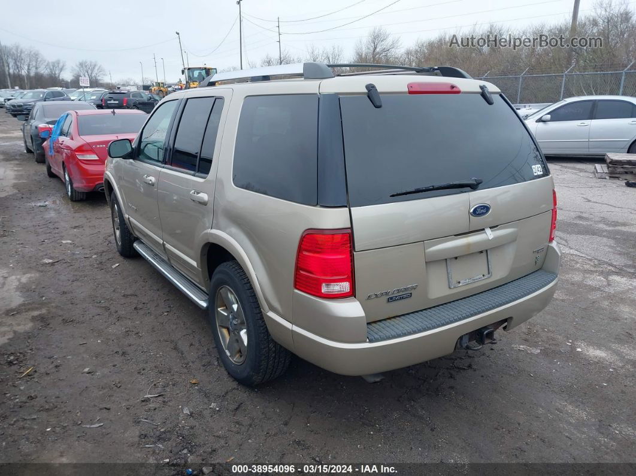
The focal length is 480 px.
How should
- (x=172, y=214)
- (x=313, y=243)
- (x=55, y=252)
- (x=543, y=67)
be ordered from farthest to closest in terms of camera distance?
1. (x=543, y=67)
2. (x=55, y=252)
3. (x=172, y=214)
4. (x=313, y=243)

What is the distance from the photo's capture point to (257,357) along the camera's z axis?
3014 millimetres

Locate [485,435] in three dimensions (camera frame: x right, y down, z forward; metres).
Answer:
(1.00, 1.18, 2.85)

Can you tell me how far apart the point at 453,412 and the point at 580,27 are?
100 feet

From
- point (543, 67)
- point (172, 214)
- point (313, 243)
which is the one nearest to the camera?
point (313, 243)

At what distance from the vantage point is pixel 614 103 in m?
11.5

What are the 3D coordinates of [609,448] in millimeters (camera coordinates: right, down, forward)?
(1679, 1209, 2736)

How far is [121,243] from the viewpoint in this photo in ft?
19.1

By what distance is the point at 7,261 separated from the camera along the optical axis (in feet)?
19.4

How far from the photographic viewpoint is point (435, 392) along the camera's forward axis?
10.8 ft

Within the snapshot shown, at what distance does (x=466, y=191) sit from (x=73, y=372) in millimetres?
3061

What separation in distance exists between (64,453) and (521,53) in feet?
104

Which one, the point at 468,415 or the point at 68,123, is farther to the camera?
the point at 68,123

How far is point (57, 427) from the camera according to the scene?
9.62 feet

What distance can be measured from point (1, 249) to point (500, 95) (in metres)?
6.43

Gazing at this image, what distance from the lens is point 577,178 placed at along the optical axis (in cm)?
1051

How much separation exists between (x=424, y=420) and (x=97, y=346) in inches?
104

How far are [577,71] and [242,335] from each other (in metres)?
27.7

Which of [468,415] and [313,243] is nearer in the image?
[313,243]

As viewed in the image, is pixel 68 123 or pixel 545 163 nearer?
pixel 545 163

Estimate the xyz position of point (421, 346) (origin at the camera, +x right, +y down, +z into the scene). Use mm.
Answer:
(562, 590, 2574)

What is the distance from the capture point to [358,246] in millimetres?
2410

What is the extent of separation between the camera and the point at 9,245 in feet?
21.6
